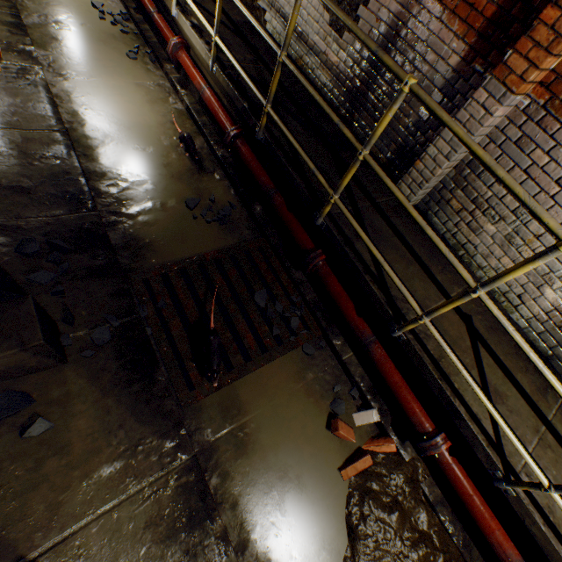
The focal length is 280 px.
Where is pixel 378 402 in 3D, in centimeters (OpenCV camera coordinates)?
(101, 126, 291)

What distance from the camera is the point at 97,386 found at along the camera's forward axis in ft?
7.11

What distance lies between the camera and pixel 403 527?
7.96 ft

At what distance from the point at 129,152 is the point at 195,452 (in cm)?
355

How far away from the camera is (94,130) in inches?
142

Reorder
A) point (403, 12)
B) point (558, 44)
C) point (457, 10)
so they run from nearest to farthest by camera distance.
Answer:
point (558, 44)
point (457, 10)
point (403, 12)

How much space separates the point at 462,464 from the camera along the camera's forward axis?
2.45 meters

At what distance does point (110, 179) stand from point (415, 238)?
3.56 m

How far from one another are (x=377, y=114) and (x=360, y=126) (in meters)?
0.27

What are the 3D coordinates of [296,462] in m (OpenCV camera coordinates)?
(0.14, 1.62, 2.51)

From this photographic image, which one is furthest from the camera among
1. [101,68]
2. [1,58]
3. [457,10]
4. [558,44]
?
[101,68]

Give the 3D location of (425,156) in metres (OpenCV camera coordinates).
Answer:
(1.49, -1.28, 2.90)

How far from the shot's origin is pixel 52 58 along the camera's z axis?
3.98 m

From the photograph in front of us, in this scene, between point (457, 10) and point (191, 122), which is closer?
point (457, 10)

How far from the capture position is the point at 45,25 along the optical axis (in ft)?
14.0

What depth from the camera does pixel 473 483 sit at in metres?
2.38

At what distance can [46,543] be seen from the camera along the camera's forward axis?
5.34 feet

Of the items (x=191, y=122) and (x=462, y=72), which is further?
(x=191, y=122)

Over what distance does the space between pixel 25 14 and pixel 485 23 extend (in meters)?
6.18

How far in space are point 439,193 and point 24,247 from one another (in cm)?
407

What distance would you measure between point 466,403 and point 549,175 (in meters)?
2.01

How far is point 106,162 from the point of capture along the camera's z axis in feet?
11.2

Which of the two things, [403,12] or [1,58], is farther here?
[1,58]
